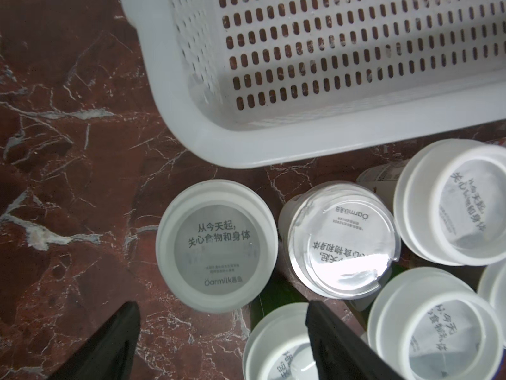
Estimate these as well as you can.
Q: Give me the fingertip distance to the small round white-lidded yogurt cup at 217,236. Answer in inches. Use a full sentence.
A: The gap from the gripper tips to the small round white-lidded yogurt cup at 217,236 is around 1.6 inches.
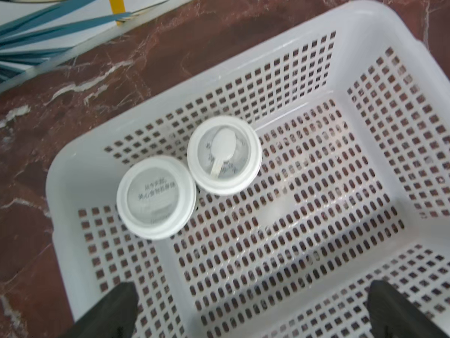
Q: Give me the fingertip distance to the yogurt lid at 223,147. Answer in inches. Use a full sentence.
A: The gap from the gripper tips to the yogurt lid at 223,147 is around 6.2 inches.
